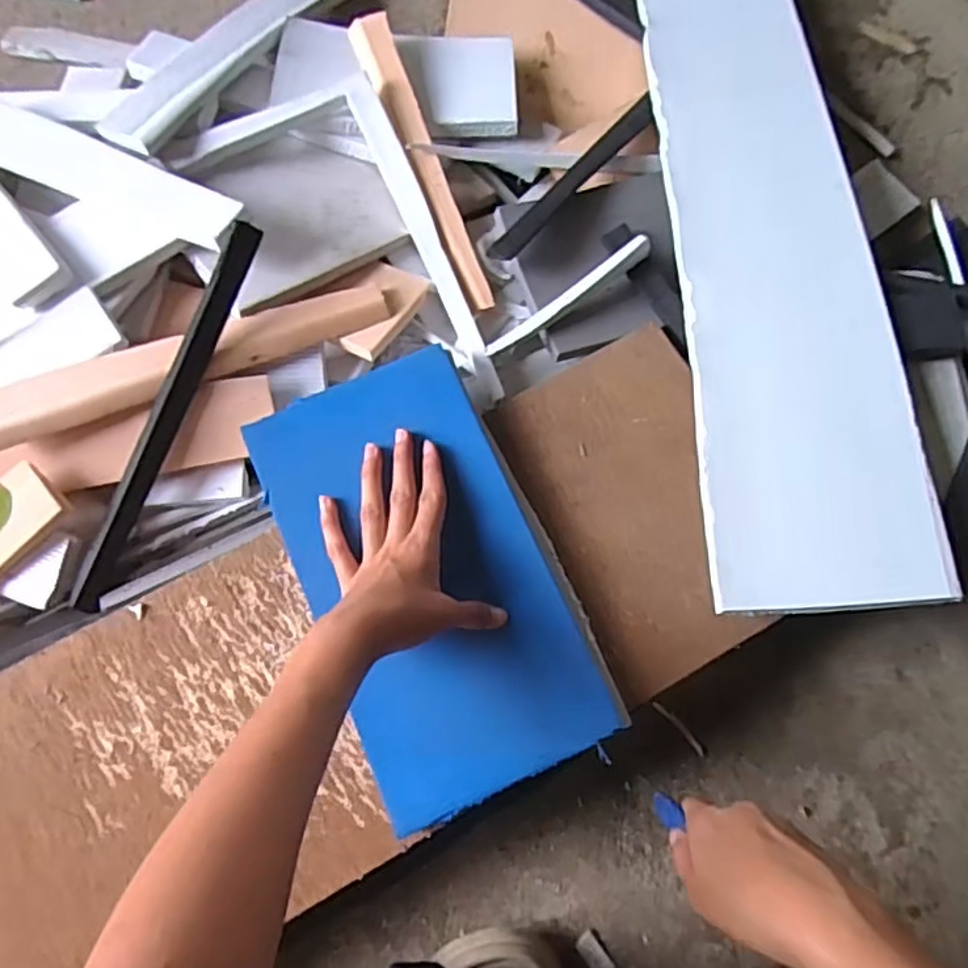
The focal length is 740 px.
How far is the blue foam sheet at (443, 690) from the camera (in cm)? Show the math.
Endpoints: (335, 384), (508, 787)
Real span ≈ 28.6 cm
Span in the image = √((508 − 335)² + (787 − 384)²) = 439 px
Distance from the camera = focal length × real span / span in the image = 740 × 28.6 / 439 = 48.2 cm
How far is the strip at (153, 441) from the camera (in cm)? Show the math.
Endpoints: (251, 226), (80, 611)
Real span ≈ 29.4 cm
Span in the image = √((251 − 80)² + (611 − 226)²) = 421 px
Distance from the camera = focal length × real span / span in the image = 740 × 29.4 / 421 = 51.7 cm
